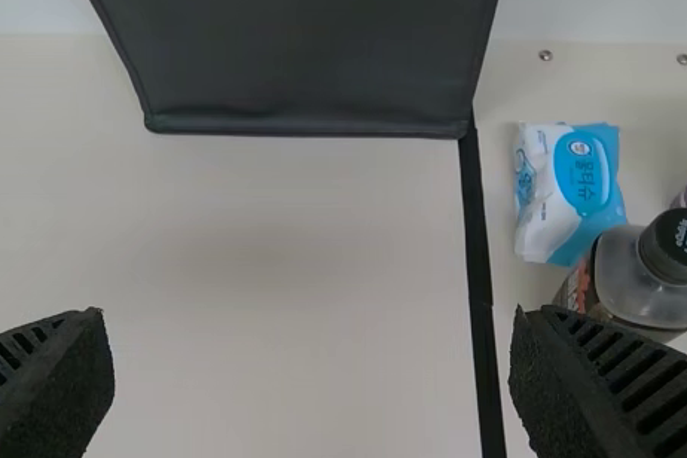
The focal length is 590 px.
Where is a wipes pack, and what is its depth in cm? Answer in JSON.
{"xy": [568, 197], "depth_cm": 45.7}
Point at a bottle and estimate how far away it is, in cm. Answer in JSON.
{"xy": [638, 278], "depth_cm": 33.5}
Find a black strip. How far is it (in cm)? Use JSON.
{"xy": [473, 197], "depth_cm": 51.9}
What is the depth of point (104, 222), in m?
0.503
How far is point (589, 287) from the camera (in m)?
0.363
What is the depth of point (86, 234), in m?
0.498
